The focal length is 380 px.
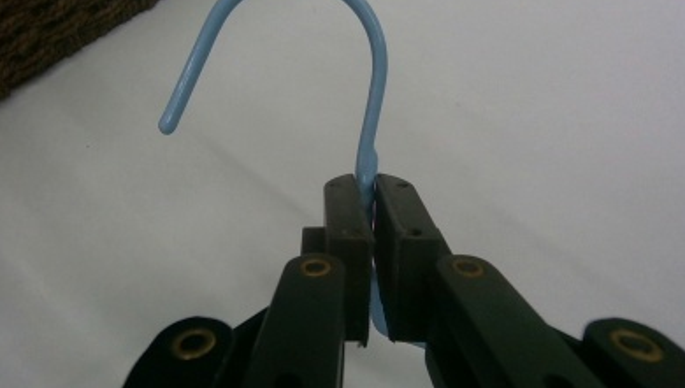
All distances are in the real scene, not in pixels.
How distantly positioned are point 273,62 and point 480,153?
0.129m

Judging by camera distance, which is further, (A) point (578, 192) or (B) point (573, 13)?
(B) point (573, 13)

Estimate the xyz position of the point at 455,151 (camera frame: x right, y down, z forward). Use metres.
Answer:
(0.060, -0.022, 0.204)

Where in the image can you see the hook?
(378,57)

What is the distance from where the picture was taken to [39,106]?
0.692 ft

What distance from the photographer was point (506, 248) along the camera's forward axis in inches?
7.26

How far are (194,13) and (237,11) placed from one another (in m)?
0.028

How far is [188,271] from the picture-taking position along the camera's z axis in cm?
17.9

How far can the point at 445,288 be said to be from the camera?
6.9cm

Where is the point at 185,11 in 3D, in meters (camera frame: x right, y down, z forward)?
(-0.101, -0.117, 0.239)

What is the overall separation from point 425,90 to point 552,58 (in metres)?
0.079

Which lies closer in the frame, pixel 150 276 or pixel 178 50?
pixel 150 276

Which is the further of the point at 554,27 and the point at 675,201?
the point at 554,27

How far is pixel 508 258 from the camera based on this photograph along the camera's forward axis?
0.600 feet

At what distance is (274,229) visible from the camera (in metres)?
0.187

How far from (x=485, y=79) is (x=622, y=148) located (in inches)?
3.12

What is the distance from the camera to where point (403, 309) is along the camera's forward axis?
3.06 inches

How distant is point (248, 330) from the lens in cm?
6.4
